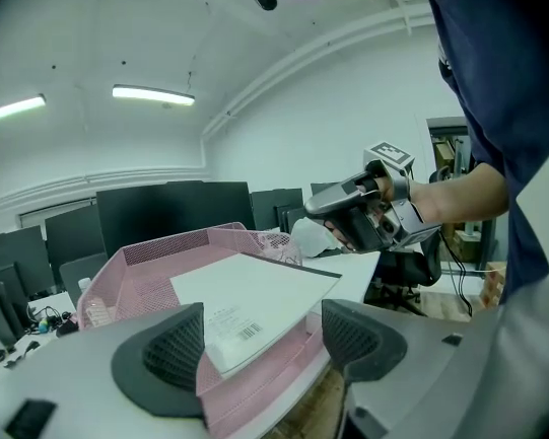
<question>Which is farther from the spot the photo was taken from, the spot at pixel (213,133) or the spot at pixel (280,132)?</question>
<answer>The spot at pixel (213,133).</answer>
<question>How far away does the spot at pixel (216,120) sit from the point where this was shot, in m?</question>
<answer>2.48 metres.</answer>
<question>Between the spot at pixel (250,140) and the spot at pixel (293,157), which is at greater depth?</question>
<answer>The spot at pixel (250,140).</answer>
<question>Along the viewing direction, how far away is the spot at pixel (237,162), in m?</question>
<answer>2.90 metres.</answer>
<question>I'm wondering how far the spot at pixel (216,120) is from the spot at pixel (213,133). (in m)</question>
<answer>0.41 metres.</answer>
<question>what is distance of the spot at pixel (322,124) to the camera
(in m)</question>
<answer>1.82 metres.</answer>
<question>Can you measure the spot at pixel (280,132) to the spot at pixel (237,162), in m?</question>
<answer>1.09 metres.</answer>
